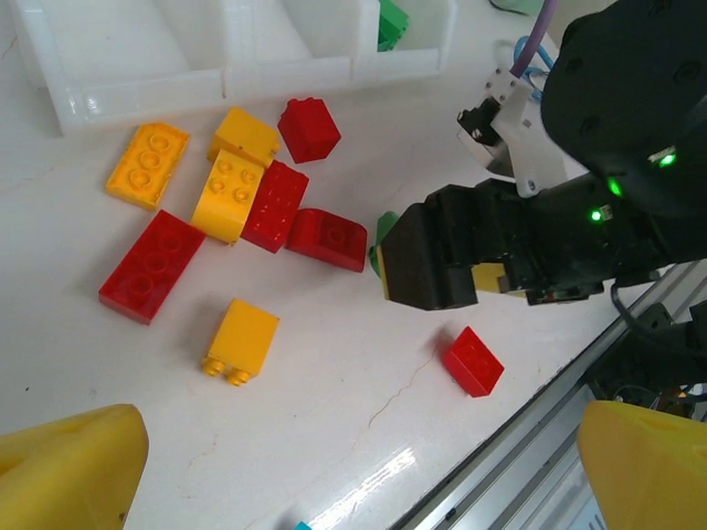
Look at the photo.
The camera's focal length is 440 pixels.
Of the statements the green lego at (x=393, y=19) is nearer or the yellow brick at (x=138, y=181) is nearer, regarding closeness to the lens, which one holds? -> the yellow brick is nearer
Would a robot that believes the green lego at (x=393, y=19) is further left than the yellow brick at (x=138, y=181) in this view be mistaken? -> yes
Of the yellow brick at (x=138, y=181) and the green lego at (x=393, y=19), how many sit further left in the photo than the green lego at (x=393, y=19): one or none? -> one
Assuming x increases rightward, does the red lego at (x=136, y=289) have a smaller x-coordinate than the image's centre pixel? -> yes
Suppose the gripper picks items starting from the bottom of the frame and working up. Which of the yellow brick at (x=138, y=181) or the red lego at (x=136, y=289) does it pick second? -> the yellow brick
